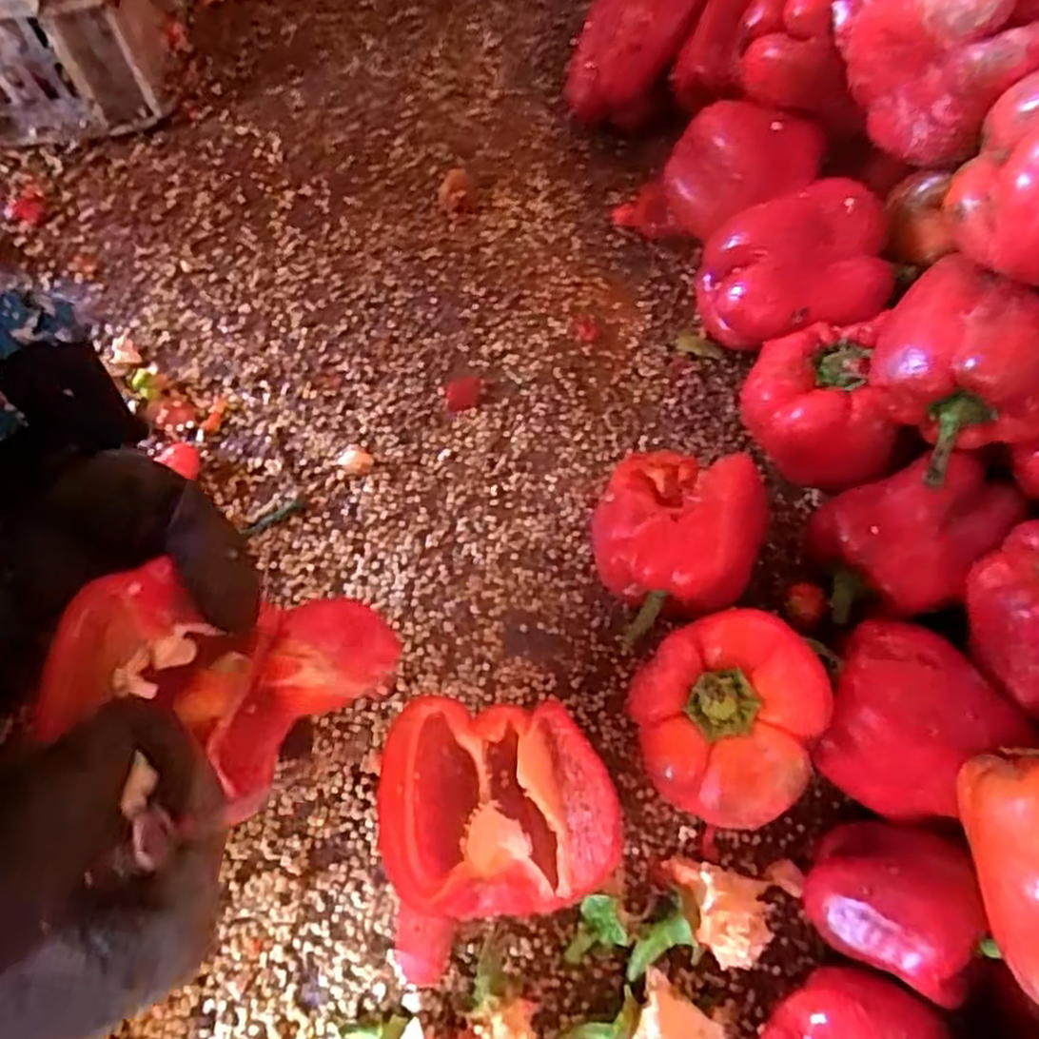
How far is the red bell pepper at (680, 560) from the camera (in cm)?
41.8
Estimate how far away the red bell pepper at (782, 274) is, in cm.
49.0
